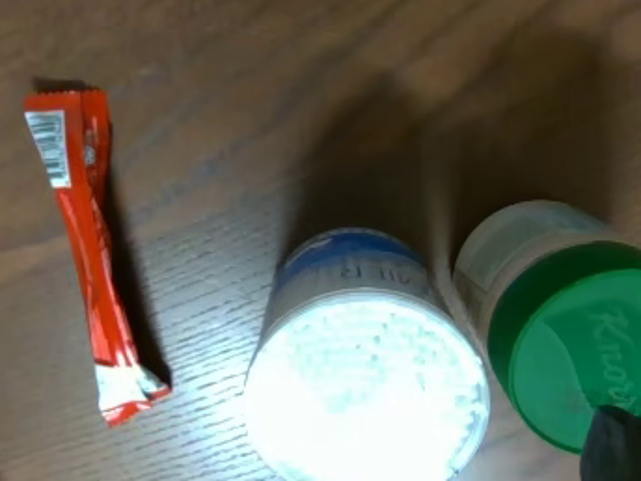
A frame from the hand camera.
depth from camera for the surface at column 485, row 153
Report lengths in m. 0.257 m
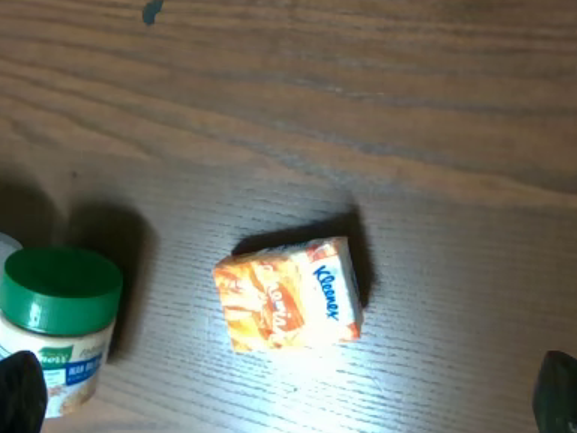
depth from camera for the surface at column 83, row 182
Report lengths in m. 0.306 m
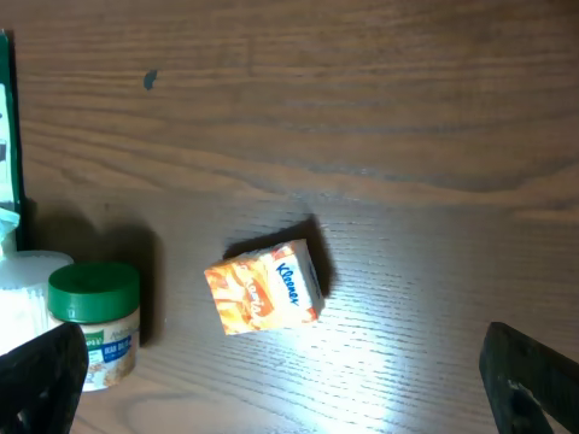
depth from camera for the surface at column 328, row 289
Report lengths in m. 0.277 m
